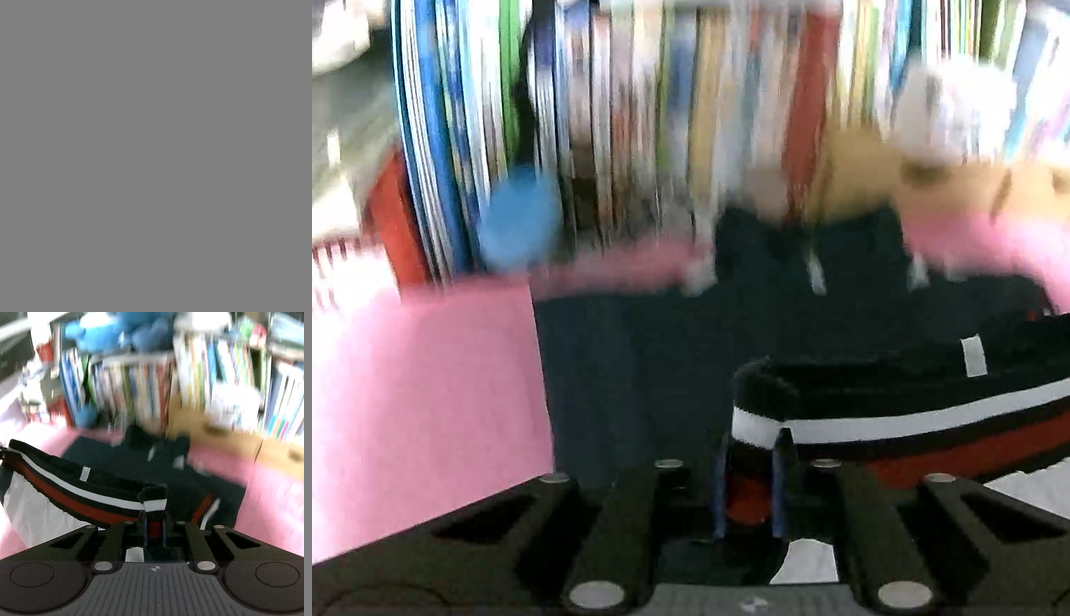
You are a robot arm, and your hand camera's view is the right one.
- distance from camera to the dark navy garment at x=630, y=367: 34.4cm.
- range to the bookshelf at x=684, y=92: 43.0cm.
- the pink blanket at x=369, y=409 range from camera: 33.3cm.
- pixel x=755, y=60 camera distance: 41.2cm.
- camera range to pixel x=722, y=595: 6.1cm.
